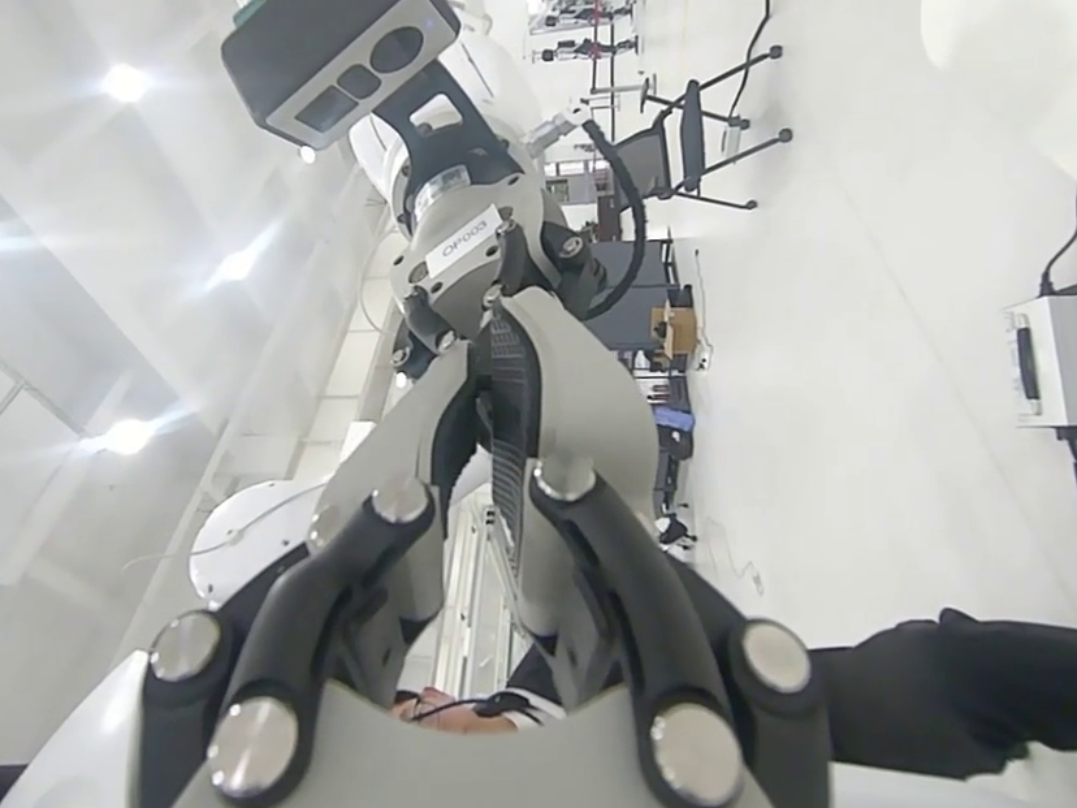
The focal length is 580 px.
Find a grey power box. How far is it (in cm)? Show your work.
Location: (1051, 332)
Edge pixels: (1044, 295), (1066, 435)
Span in the image = √((1066 - 1044)² + (435 - 295)²) = 142 px
Actual span ≈ 25.3 cm
Depth = focal length · actual span / span in the image = 580 · 25.3 / 142 = 103.3 cm
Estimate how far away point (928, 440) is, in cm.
155.0
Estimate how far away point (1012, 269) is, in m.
1.237
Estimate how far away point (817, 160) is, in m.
2.236
